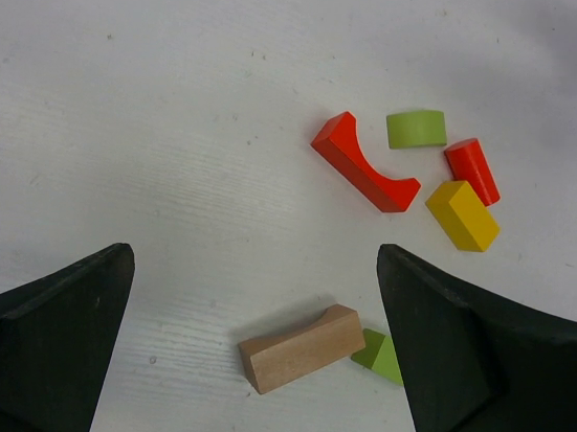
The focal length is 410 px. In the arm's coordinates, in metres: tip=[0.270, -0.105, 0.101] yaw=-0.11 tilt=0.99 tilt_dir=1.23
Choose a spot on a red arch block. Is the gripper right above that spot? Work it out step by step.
Red arch block: pixel (363, 163)
Going straight down, the gripper lands at: (198, 263)
Gap right in the image ≈ 0.100 m
Gap up in the image ≈ 0.063 m
Image right, in the arm's axes = (cos(yaw), sin(yaw)) = (cos(-0.11), sin(-0.11)) = (0.994, -0.110)
Image up, in the arm's axes = (-sin(yaw), cos(yaw)) = (0.110, 0.994)
Move = gap right × image right + gap up × image up = 0.100 × (0.994, -0.110) + 0.063 × (0.110, 0.994) = (0.106, 0.052) m
Target = tip + move = (0.270, -0.105) + (0.106, 0.052) = (0.376, -0.053) m
Length of the move = √(0.106² + 0.052²) = 0.118 m
Lined up (within 0.02 m)? 0.118 ≥ 0.02, so no
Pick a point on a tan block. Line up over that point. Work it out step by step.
Tan block: pixel (301, 348)
Going straight down, the gripper lands at: (198, 263)
Gap right in the image ≈ 0.059 m
Gap up in the image ≈ -0.051 m
Image right, in the arm's axes = (cos(yaw), sin(yaw)) = (cos(-0.11), sin(-0.11)) = (0.994, -0.110)
Image up, in the arm's axes = (-sin(yaw), cos(yaw)) = (0.110, 0.994)
Move = gap right × image right + gap up × image up = 0.059 × (0.994, -0.110) + (-0.051) × (0.110, 0.994) = (0.053, -0.057) m
Target = tip + move = (0.270, -0.105) + (0.053, -0.057) = (0.323, -0.162) m
Length of the move = √(0.053² + (-0.057)²) = 0.078 m
Lined up before the move (within 0.02 m)? 0.078 ≥ 0.02, so no
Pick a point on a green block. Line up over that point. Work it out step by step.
Green block: pixel (416, 129)
Going straight down, the gripper lands at: (198, 263)
Gap right in the image ≈ 0.151 m
Gap up in the image ≈ 0.095 m
Image right, in the arm's axes = (cos(yaw), sin(yaw)) = (cos(-0.11), sin(-0.11)) = (0.994, -0.110)
Image up, in the arm's axes = (-sin(yaw), cos(yaw)) = (0.110, 0.994)
Move = gap right × image right + gap up × image up = 0.151 × (0.994, -0.110) + 0.095 × (0.110, 0.994) = (0.161, 0.078) m
Target = tip + move = (0.270, -0.105) + (0.161, 0.078) = (0.431, -0.027) m
Length of the move = √(0.161² + 0.078²) = 0.179 m
Lined up before the move (within 0.02 m)? 0.179 ≥ 0.02, so no
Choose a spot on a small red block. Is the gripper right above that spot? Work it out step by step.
Small red block: pixel (473, 171)
Going straight down, the gripper lands at: (198, 263)
Gap right in the image ≈ 0.200 m
Gap up in the image ≈ 0.067 m
Image right, in the arm's axes = (cos(yaw), sin(yaw)) = (cos(-0.11), sin(-0.11)) = (0.994, -0.110)
Image up, in the arm's axes = (-sin(yaw), cos(yaw)) = (0.110, 0.994)
Move = gap right × image right + gap up × image up = 0.200 × (0.994, -0.110) + 0.067 × (0.110, 0.994) = (0.206, 0.045) m
Target = tip + move = (0.270, -0.105) + (0.206, 0.045) = (0.476, -0.060) m
Length of the move = √(0.206² + 0.045²) = 0.211 m
Lined up (within 0.02 m)? 0.211 ≥ 0.02, so no
